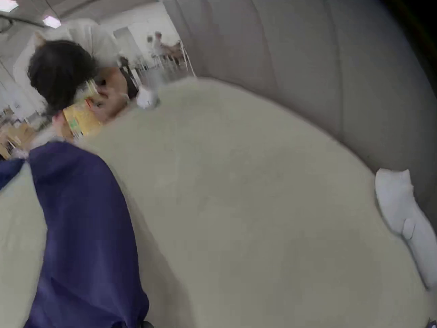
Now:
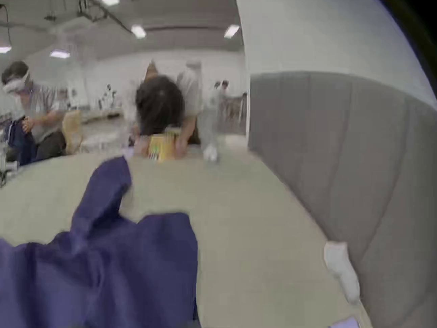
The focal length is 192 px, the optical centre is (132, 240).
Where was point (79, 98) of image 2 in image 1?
[24, 109]
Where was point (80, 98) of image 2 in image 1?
[25, 108]
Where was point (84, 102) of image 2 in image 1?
[30, 110]
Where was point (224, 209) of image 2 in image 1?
[171, 172]
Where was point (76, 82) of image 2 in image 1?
[15, 95]
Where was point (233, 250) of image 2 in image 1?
[199, 263]
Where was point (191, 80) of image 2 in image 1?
[89, 28]
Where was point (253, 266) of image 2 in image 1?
[252, 293]
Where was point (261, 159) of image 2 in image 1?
[216, 80]
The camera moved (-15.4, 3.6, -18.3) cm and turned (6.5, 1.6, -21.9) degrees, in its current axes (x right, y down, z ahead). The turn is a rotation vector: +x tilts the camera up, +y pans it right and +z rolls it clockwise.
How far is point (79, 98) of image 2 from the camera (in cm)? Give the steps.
In image 1: (24, 109)
Lens distortion: too large to triangulate
Depth by eye ≈ 762.7 cm
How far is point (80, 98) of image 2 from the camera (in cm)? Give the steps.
In image 1: (25, 108)
Lens distortion: too large to triangulate
Depth by eye ≈ 760.2 cm
